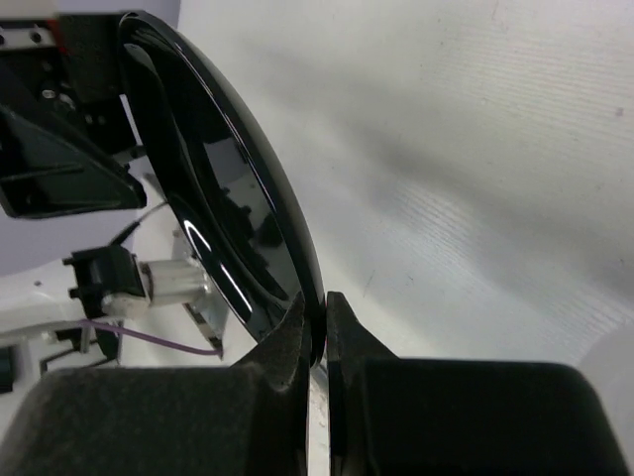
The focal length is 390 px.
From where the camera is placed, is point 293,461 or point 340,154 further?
point 340,154

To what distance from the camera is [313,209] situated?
1.288ft

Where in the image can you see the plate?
(219, 198)

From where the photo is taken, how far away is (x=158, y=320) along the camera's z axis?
74.5cm

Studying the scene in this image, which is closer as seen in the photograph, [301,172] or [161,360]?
[301,172]

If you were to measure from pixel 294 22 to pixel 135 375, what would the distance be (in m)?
0.441

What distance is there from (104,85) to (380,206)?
21.4 cm

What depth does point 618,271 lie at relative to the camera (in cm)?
20.6

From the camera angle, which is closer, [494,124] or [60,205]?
[60,205]

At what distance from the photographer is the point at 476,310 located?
26.6 cm

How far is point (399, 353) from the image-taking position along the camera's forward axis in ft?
1.041

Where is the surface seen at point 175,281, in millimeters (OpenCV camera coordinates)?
(-196, 54, 522)

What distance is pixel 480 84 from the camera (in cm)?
25.9

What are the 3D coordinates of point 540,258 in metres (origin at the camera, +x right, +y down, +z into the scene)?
(0.133, 0.011, 0.235)

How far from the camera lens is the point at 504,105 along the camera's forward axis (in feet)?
0.815

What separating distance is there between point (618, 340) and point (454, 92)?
0.184 m

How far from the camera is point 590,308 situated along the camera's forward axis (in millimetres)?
216

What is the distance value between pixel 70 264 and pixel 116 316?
3.17 inches
